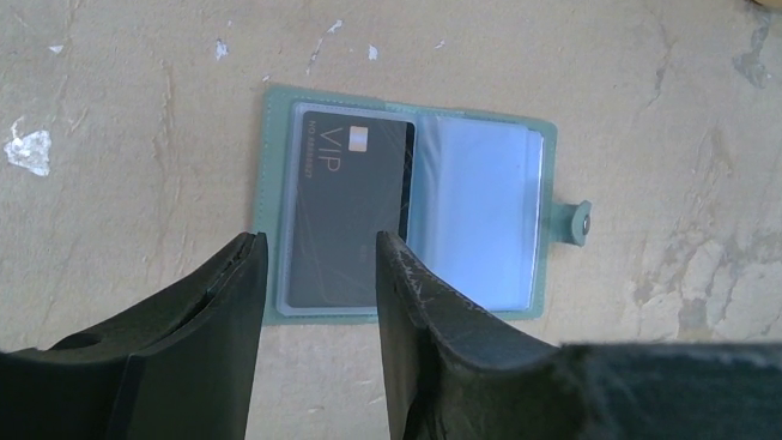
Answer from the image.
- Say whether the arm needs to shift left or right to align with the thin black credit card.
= right
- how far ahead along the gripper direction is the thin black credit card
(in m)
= 0.07
